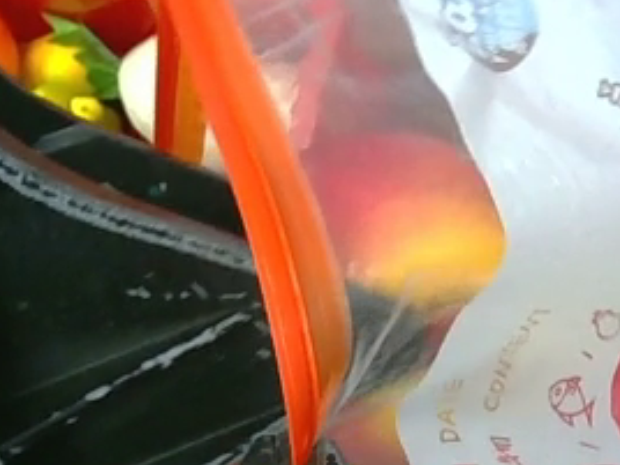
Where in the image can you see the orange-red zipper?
[246,126]

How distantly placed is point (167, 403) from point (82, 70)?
0.338 metres

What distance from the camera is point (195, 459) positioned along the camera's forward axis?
0.155 m

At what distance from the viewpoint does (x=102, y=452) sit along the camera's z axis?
0.151m

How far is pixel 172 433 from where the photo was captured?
155mm

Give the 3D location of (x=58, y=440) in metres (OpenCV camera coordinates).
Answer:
(-0.041, 0.034, 0.147)

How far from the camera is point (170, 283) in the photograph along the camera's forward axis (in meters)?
0.149

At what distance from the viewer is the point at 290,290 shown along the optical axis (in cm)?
12.8

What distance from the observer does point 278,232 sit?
0.131m

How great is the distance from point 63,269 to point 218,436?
4.0 centimetres

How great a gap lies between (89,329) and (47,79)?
34.5 centimetres

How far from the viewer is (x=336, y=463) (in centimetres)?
12.6

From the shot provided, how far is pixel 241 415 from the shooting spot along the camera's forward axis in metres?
0.159

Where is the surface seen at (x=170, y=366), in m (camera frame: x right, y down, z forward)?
(-0.024, 0.023, 0.152)
